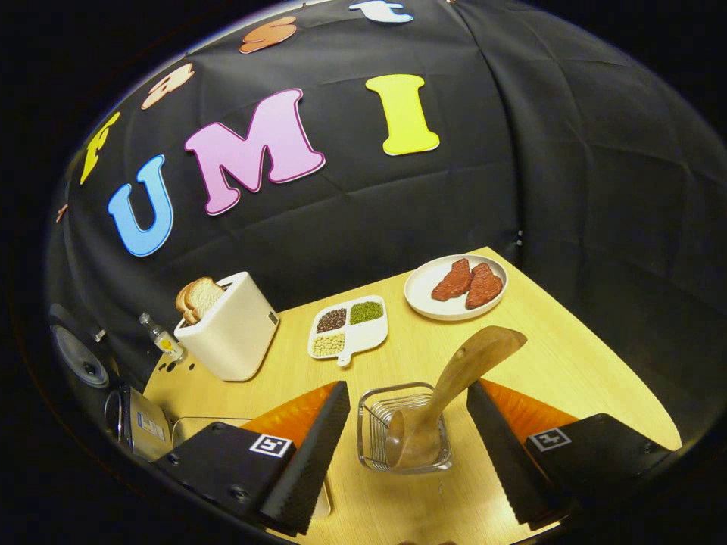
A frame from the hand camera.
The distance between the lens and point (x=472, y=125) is 0.54m.
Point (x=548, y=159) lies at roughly 0.49m from the camera.
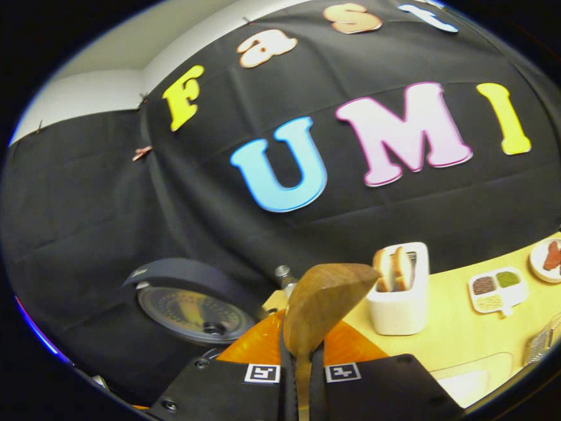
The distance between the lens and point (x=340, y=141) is 0.57m.
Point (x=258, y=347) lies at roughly 0.08m from the camera.
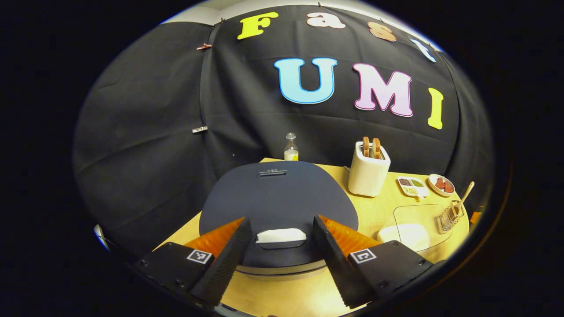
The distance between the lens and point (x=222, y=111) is 0.75m.
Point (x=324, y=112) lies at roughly 0.63m from the camera.
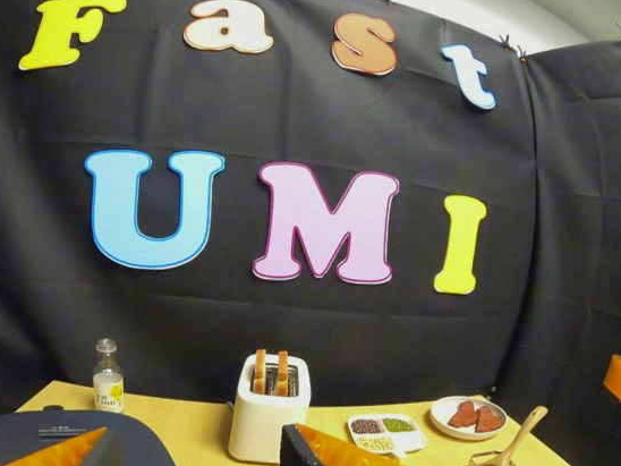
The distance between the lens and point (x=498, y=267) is 0.97m.
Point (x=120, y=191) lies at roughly 0.75m from the camera.
